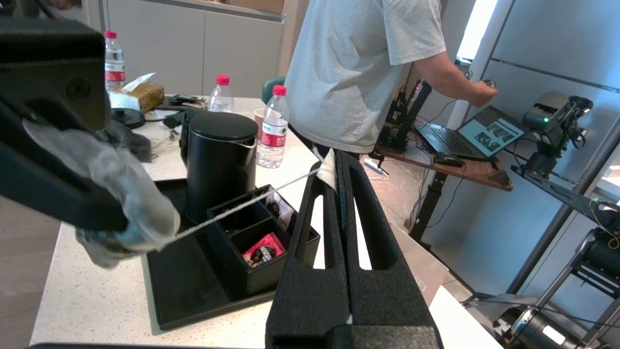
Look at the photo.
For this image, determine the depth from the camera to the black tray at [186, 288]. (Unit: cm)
The camera is 48.2 cm from the black tray at [186, 288].
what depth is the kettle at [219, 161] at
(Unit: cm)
Approximately 55.1 cm.
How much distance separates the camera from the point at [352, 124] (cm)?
About 109.3 cm.
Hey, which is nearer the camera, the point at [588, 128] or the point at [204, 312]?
The point at [204, 312] is in front.
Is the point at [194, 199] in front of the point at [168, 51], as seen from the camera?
Yes.
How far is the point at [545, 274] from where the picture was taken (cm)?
That's 135.8 cm.
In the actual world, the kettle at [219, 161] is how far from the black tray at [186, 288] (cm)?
My estimate is 20.6 cm.
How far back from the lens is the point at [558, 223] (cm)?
I'd estimate 128.8 cm.
